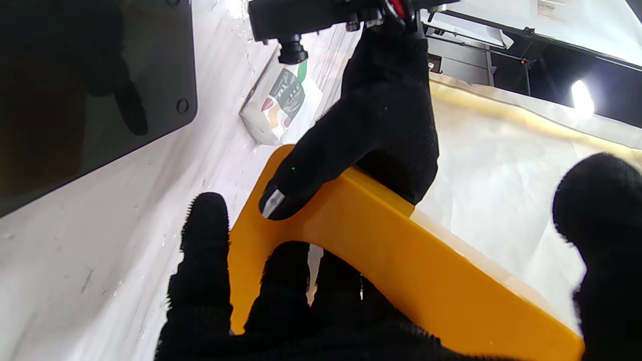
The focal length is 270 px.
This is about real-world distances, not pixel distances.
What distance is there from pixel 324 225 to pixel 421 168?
0.249 feet

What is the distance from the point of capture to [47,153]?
13.1 centimetres

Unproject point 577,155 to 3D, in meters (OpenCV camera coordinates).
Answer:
(0.869, -0.087, 0.912)

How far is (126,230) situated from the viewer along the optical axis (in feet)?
0.724

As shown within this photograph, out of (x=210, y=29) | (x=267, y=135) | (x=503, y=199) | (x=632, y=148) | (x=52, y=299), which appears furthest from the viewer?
(x=632, y=148)

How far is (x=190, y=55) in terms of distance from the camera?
19.4 cm

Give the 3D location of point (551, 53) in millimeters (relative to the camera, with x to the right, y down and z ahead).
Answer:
(2419, -1334, 2819)

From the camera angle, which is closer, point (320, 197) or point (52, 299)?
point (320, 197)

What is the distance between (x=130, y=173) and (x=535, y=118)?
4.120 ft

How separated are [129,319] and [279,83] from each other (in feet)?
0.976

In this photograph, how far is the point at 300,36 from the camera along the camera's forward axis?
14.8cm

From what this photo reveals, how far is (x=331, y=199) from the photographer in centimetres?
13.7

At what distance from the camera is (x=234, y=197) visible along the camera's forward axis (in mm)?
396

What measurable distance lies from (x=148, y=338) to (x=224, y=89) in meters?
0.289

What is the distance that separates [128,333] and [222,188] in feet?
0.584

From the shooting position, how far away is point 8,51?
10.6 centimetres

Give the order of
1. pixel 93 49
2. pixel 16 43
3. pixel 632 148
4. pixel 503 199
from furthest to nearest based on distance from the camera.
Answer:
pixel 632 148
pixel 503 199
pixel 93 49
pixel 16 43

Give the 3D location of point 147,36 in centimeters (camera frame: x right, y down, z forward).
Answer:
(-10.1, -8.5, 16.0)

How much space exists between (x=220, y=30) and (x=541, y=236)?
0.833 m

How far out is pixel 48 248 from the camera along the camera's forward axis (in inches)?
6.53

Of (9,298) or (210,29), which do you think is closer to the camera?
(9,298)

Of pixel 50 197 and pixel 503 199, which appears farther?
pixel 503 199

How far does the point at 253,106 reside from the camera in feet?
1.067
